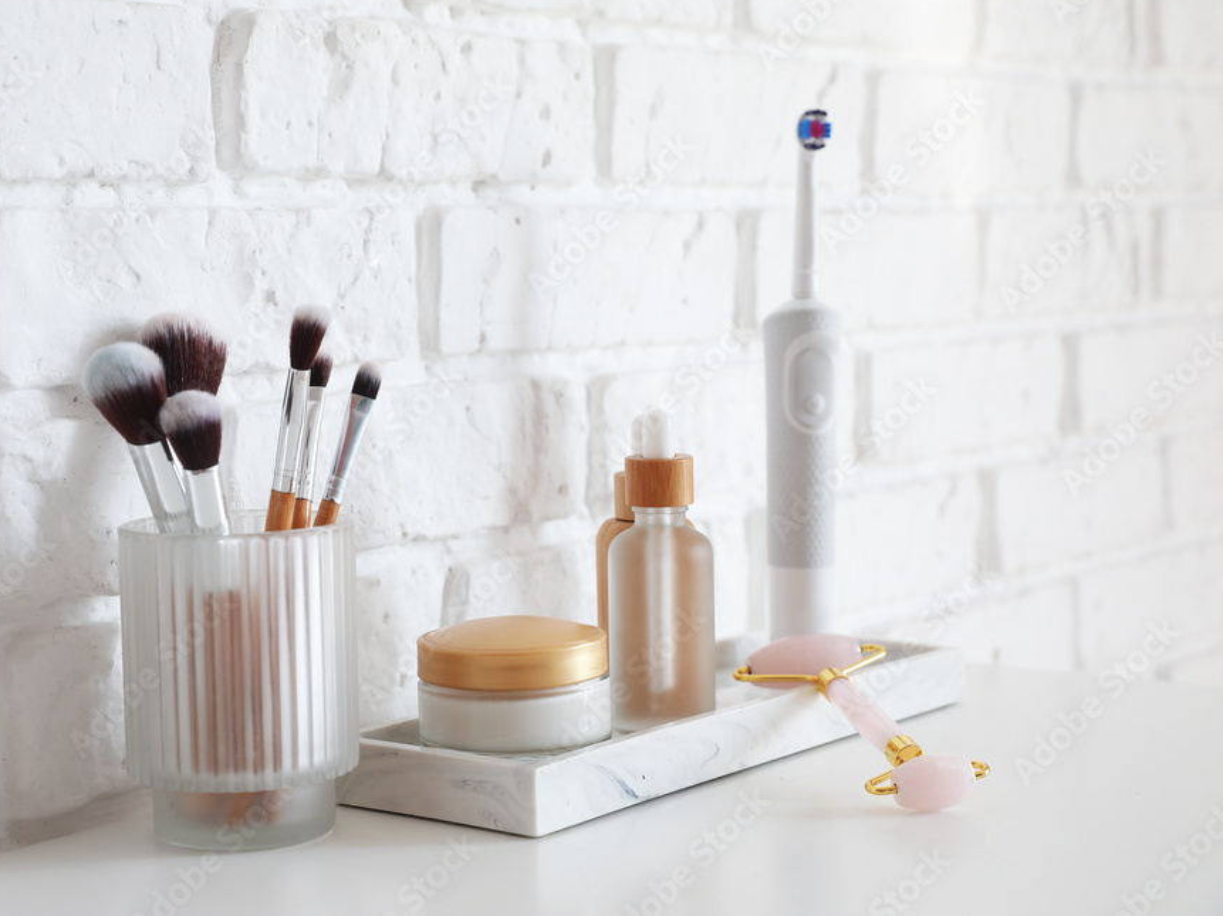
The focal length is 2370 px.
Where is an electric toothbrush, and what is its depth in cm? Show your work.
Location: (803, 426)
Endpoints: (798, 631), (807, 111)
Apparent size = √((807 - 798)² + (631 - 111)²) = 520 px
True size ≈ 20.8 cm
Distance from the camera = focal length · true size / apparent size = 2370 · 20.8 / 520 = 94.8 cm
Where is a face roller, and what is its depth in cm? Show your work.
Location: (865, 716)
Endpoints: (774, 642), (959, 801)
Apparent size = √((959 - 774)² + (801 - 642)²) = 244 px
True size ≈ 8.7 cm
Distance from the camera = focal length · true size / apparent size = 2370 · 8.7 / 244 = 84.5 cm
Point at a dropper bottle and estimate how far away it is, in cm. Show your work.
Location: (661, 592)
Endpoints: (658, 411), (658, 723)
Apparent size = 723 - 411 = 312 px
True size ≈ 11.2 cm
Distance from the camera = focal length · true size / apparent size = 2370 · 11.2 / 312 = 85.1 cm
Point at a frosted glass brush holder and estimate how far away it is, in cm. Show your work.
Location: (240, 679)
Endpoints: (235, 511), (246, 847)
Apparent size = √((246 - 235)² + (847 - 511)²) = 336 px
True size ≈ 10.5 cm
Distance from the camera = focal length · true size / apparent size = 2370 · 10.5 / 336 = 74.1 cm
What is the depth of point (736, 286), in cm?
104.3
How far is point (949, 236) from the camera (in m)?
1.174
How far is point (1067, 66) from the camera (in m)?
1.268
